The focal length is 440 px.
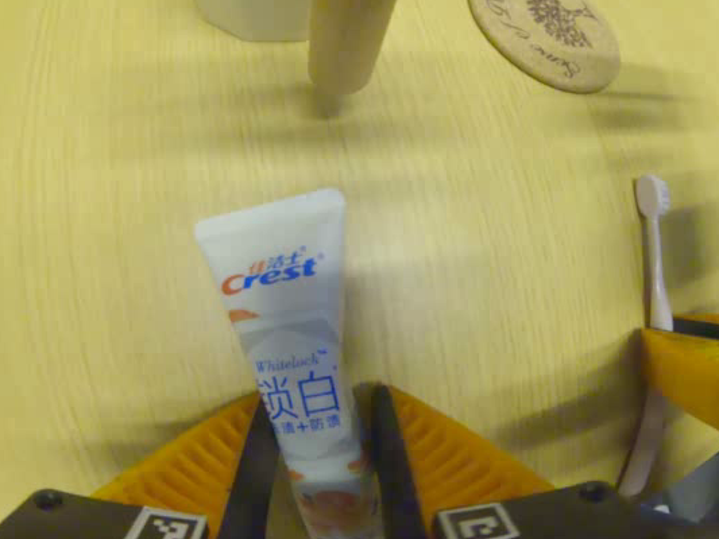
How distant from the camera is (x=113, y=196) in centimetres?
14.6

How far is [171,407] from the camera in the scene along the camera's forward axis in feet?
0.483

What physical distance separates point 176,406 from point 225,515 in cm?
7.7

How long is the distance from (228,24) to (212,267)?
0.118 m

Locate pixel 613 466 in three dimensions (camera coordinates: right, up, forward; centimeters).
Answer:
(14.4, -12.8, 18.7)

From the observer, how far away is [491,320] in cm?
17.4

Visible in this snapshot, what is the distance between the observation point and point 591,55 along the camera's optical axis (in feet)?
0.632

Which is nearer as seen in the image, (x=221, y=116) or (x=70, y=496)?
(x=70, y=496)

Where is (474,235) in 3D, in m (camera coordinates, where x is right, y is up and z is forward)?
(0.048, 0.015, 0.174)

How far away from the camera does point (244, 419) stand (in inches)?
5.09

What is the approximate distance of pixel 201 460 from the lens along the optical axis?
104 mm

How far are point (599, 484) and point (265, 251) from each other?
13.1 cm

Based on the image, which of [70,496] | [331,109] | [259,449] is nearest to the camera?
[70,496]

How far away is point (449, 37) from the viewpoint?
6.97 inches

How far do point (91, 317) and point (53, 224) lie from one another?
46 mm

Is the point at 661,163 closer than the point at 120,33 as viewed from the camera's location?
No

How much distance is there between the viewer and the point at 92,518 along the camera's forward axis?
0.064 meters

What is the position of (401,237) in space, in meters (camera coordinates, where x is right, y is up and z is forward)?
(0.016, 0.014, 0.168)

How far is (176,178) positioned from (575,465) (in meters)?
0.242

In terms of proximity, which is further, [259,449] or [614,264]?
[614,264]

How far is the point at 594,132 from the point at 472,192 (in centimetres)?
8.8

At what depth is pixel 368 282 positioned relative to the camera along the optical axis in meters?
0.164

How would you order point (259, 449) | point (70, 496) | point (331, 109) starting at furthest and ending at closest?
point (331, 109)
point (259, 449)
point (70, 496)
